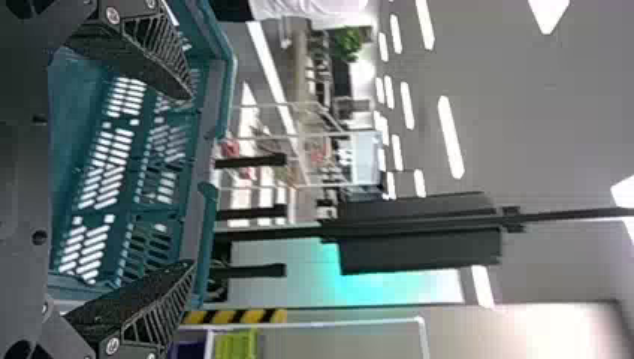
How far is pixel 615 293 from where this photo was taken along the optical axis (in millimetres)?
1846

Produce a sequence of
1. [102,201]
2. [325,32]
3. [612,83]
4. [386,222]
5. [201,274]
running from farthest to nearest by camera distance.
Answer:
[325,32] → [612,83] → [386,222] → [102,201] → [201,274]

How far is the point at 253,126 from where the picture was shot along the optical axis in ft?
13.672

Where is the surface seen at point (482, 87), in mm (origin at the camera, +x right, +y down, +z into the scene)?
(1768, -999, 3561)

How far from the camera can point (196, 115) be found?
542mm

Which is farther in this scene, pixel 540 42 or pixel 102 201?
pixel 540 42

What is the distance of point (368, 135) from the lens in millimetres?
1947

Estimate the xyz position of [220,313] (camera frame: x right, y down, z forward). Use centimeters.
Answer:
(-64.3, 85.9, 205.0)

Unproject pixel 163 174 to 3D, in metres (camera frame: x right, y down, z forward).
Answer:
(-0.247, -0.006, 0.506)

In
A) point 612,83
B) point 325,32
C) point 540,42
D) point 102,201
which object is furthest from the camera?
point 325,32

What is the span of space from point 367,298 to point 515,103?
217.7 centimetres

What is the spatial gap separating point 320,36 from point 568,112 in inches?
321.35

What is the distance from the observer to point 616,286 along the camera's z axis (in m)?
1.827

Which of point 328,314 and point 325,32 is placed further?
point 325,32

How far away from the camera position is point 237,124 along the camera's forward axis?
12.085 ft

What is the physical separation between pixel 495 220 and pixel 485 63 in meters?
2.728

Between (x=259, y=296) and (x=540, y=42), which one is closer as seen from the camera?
(x=259, y=296)

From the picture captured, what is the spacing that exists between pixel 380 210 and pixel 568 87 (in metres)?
1.690

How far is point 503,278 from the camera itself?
10.386ft

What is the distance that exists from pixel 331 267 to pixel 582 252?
5.374 ft

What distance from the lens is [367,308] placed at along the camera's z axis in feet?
6.579

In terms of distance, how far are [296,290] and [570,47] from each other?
2391 millimetres

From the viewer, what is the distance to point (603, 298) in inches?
75.96
